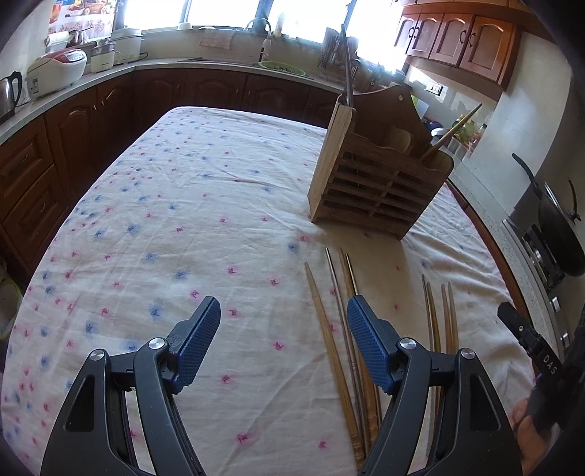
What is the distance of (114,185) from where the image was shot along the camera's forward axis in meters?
0.225

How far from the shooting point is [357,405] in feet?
0.441

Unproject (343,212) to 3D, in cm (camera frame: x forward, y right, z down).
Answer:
(25.5, 7.2, -3.3)

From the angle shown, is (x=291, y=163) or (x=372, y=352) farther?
(x=291, y=163)

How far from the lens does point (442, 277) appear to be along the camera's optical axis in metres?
0.260

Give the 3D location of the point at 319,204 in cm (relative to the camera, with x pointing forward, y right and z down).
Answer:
(24.9, 4.3, -4.0)

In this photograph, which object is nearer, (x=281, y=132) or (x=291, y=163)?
(x=291, y=163)

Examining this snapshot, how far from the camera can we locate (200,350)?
0.086 m

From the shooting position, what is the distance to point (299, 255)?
0.224 m

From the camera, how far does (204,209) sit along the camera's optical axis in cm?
23.4

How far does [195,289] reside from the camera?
0.565ft

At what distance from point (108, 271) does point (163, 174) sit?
0.155m

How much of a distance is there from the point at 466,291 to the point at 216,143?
0.472 metres

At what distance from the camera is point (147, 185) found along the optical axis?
0.786ft

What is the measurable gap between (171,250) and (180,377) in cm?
14.6

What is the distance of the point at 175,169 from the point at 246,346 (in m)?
0.243

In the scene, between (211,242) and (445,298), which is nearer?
(211,242)
